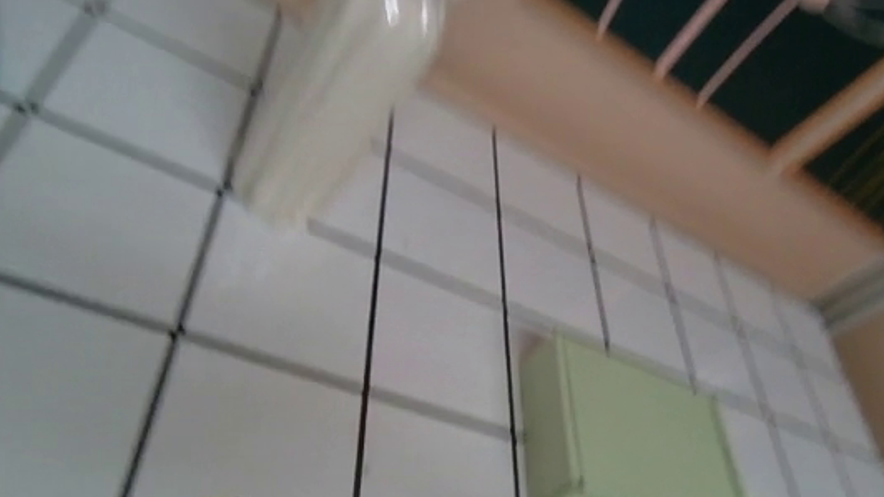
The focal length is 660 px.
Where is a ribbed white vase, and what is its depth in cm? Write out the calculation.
Location: (374, 27)
Edges: (301, 43), (396, 101)
Apparent size = sqrt((396 - 301)^2 + (101 - 43)^2) = 111 px
True size: about 5.1 cm
Depth = focal length * true size / apparent size = 660 * 5.1 / 111 = 30.3 cm
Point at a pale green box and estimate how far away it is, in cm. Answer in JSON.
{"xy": [625, 447], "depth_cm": 39.0}
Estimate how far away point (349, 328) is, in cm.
37.1
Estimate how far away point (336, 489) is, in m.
0.313
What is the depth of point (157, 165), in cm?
35.4
